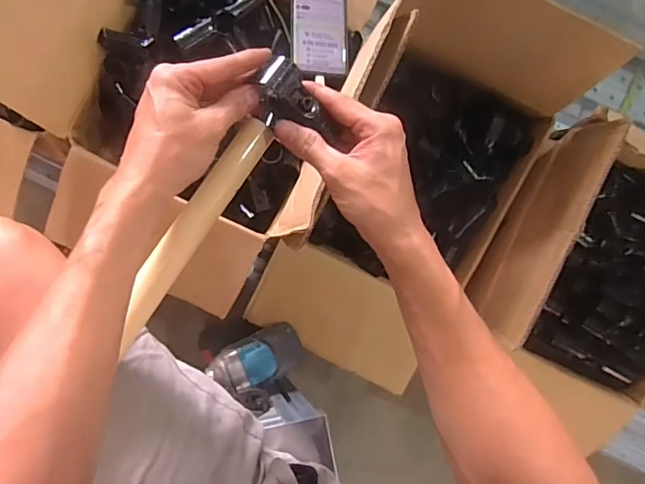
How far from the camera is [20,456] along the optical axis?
0.751 ft

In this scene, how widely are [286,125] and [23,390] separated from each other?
0.831ft

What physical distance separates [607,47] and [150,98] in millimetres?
507

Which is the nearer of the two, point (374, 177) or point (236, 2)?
point (374, 177)

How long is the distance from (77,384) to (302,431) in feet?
1.227

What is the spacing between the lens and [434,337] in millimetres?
389

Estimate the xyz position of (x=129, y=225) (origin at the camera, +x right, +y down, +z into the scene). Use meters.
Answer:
(-0.123, -0.011, 0.302)

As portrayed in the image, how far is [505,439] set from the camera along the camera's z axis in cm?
37.4

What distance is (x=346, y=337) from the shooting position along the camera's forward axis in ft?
2.413

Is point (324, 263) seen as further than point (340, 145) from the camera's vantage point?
Yes

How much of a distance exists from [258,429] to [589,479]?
267mm

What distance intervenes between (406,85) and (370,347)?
14.33 inches

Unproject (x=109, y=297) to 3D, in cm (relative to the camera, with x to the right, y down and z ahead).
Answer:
(-12.8, 3.3, 28.9)

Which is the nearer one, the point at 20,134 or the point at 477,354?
the point at 477,354

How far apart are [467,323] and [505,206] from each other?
1.403 feet

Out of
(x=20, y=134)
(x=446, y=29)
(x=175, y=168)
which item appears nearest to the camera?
(x=175, y=168)

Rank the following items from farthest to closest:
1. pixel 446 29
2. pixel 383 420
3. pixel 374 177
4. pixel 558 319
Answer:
pixel 383 420, pixel 558 319, pixel 446 29, pixel 374 177

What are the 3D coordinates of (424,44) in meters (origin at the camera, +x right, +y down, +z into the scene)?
(0.131, -0.265, 0.674)

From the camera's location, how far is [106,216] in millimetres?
297

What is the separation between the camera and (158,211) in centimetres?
32.3

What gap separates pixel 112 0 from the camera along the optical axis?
1.884 ft

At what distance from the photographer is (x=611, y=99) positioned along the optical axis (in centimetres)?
97.8

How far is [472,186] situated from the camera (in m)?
0.758
